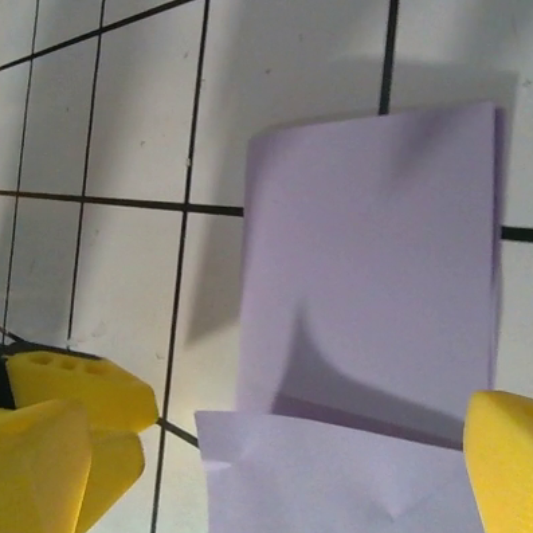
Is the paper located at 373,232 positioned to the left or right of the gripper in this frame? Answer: The paper located at 373,232? right.
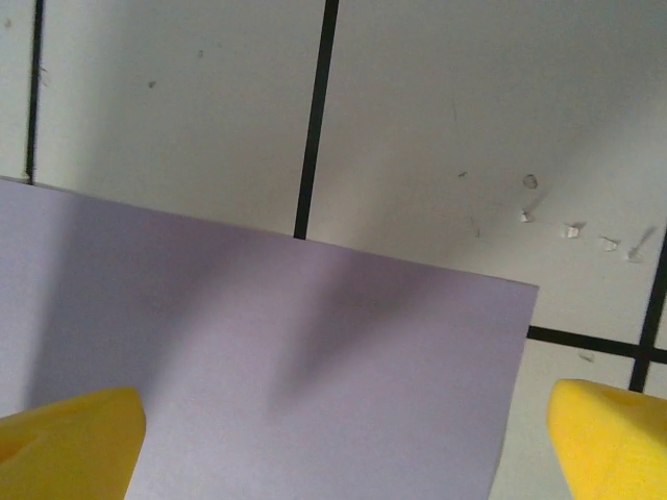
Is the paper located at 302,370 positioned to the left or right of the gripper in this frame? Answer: The paper located at 302,370? left.
